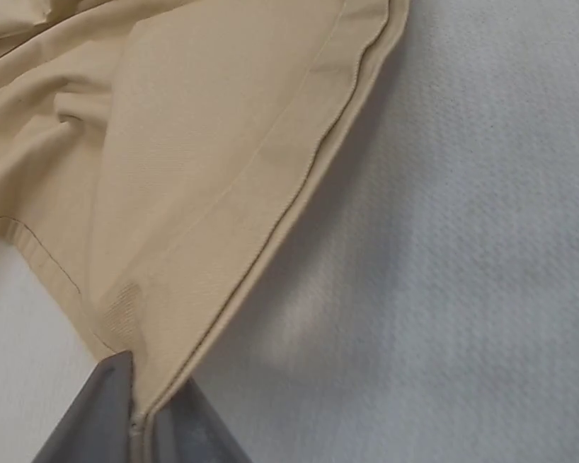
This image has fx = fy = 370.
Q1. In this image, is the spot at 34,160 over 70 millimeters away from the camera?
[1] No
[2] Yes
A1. 2

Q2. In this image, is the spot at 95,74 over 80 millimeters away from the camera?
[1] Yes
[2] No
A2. 1

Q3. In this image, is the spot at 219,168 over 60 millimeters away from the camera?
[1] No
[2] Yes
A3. 2

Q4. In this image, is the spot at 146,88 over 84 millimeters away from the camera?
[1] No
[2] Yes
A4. 2

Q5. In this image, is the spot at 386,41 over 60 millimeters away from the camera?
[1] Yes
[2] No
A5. 1

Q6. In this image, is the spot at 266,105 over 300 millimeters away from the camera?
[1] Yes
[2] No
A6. 2

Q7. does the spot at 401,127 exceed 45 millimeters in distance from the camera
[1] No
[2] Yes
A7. 2

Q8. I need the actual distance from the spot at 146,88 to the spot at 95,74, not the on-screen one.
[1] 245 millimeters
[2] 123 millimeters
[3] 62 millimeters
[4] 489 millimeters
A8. 3

